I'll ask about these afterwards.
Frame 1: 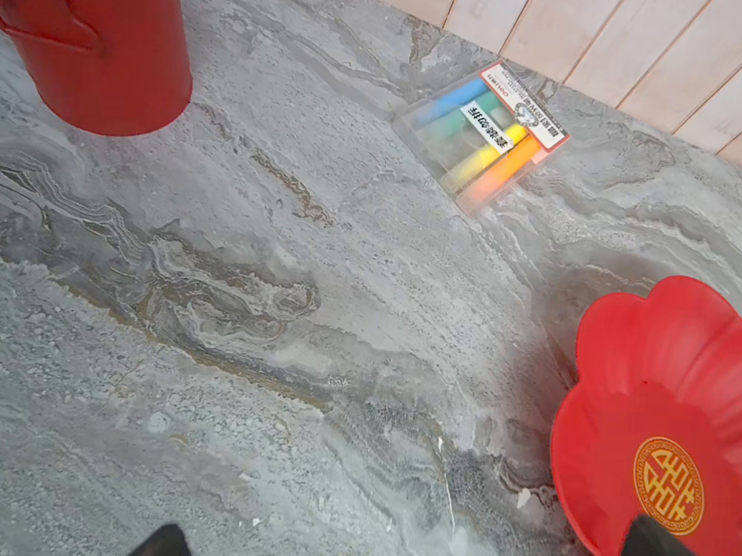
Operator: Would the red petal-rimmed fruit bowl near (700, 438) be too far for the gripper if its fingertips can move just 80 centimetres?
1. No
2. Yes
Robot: 1
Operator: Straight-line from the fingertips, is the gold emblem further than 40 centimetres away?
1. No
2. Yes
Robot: 1
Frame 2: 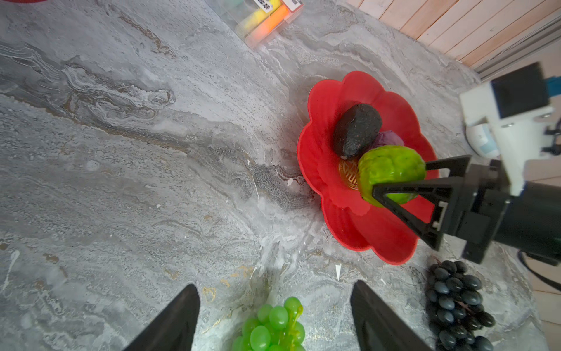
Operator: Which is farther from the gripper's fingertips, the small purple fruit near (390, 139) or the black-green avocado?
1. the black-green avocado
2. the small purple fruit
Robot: 2
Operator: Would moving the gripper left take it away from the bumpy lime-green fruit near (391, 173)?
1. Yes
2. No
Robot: 1
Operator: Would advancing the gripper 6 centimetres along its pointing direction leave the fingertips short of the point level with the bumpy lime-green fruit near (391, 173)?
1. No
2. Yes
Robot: 2
